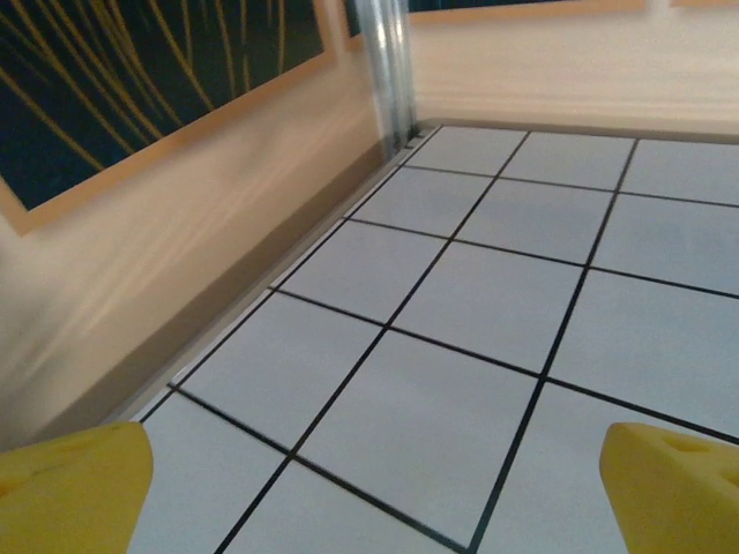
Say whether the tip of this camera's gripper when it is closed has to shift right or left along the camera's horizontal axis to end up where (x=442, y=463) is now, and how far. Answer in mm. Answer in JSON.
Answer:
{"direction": "right", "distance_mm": 35}

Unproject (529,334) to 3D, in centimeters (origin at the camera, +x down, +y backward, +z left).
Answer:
(3.2, -27.2, -9.7)

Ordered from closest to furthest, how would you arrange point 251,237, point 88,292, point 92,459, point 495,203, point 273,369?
point 92,459 < point 273,369 < point 88,292 < point 495,203 < point 251,237

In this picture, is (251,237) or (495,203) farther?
(251,237)

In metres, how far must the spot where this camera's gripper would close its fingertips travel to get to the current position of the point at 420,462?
0.143

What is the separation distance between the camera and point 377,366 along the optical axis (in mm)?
274

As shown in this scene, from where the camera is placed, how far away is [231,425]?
0.260m

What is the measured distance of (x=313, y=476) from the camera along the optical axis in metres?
0.228

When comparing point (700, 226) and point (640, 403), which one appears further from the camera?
point (700, 226)

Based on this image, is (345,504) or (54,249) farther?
(54,249)

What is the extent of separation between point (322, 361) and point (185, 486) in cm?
10.0

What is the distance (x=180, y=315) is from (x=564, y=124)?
0.418 meters

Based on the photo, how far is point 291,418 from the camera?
257 mm

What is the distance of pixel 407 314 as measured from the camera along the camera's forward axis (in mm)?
303

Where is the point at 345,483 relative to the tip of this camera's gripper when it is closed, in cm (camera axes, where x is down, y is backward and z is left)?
(6.5, -12.8, 1.2)

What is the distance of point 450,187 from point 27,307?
1.095 feet

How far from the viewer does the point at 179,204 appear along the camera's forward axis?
0.355 metres

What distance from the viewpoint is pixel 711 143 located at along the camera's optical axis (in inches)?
15.54

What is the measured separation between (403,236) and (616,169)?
7.68 inches

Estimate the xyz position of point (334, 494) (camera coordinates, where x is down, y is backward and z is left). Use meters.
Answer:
(0.103, -0.218, 0.016)

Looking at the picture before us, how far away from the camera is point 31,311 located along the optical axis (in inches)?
11.17

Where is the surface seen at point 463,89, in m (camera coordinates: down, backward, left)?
(-0.213, -0.510, -0.108)

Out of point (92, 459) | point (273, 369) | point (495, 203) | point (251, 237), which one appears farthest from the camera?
point (251, 237)

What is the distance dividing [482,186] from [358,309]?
0.177m

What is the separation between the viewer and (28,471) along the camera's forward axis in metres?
0.071

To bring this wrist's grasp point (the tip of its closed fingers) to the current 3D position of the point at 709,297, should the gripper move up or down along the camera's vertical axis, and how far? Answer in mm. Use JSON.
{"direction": "up", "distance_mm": 24}

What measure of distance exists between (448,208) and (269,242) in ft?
0.579
